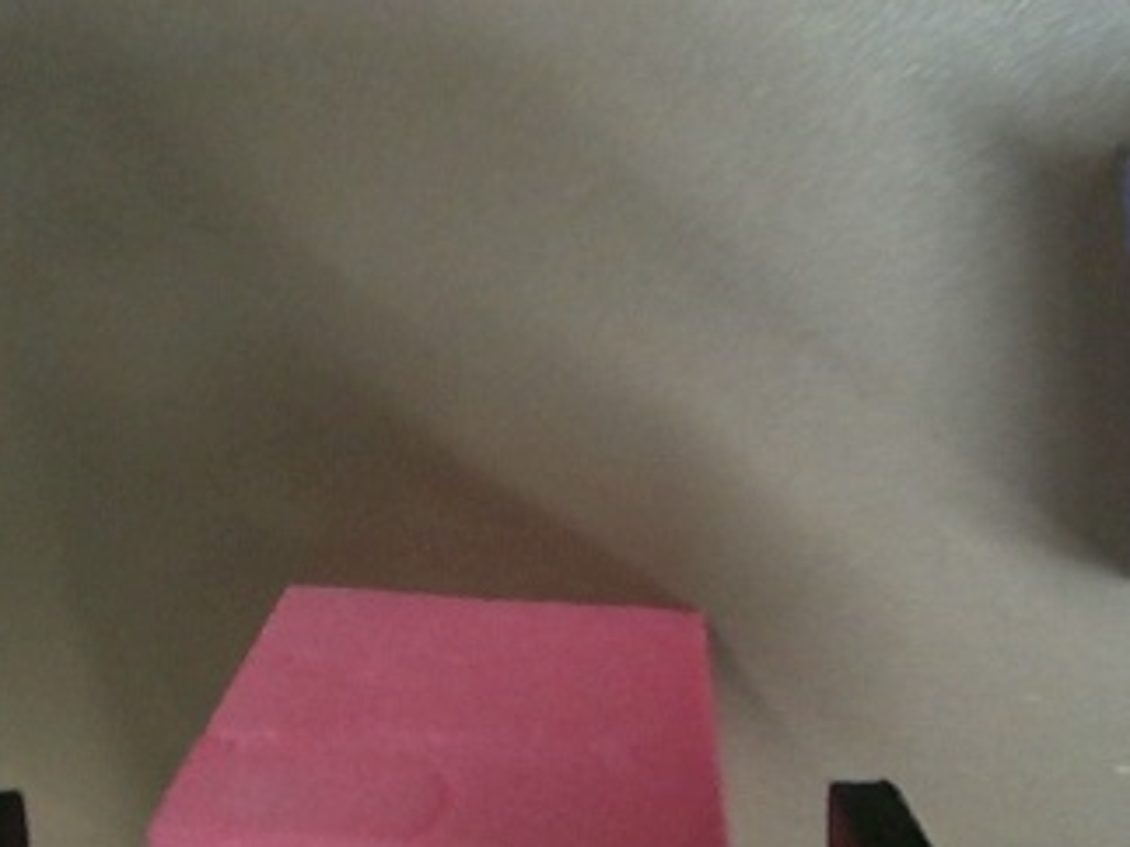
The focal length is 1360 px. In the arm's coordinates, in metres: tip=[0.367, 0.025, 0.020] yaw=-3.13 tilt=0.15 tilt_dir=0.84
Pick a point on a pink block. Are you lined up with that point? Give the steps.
Pink block: pixel (439, 827)
Where the gripper would land: (433, 802)
Error right in the image ≈ 0.005 m
Error up in the image ≈ 0.014 m
Image right, in the arm's axes = (cos(yaw), sin(yaw)) = (cos(-3.13), sin(-3.13)) = (-1.000, -0.012)
Image up, in the arm's axes = (-sin(yaw), cos(yaw)) = (0.012, -1.000)
Move = error right × image right + error up × image up = 0.005 × (-1.000, -0.012) + 0.014 × (0.012, -1.000) = (-0.005, -0.014) m
Goal = tip + move = (0.367, 0.025) + (-0.005, -0.014) = (0.362, 0.011) m
Distance to move = √((-0.005)² + (-0.014)²) = 0.015 m
Lined up (within 0.02 m)? 0.015 < 0.02, so yes
